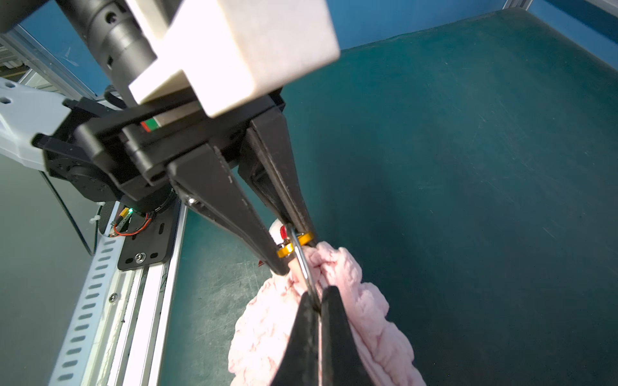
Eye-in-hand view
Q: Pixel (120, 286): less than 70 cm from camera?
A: Yes
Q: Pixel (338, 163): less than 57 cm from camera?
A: Yes
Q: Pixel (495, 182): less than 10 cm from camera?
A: No
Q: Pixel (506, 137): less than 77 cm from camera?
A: Yes
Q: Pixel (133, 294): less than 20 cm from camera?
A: No
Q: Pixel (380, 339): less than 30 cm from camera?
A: Yes
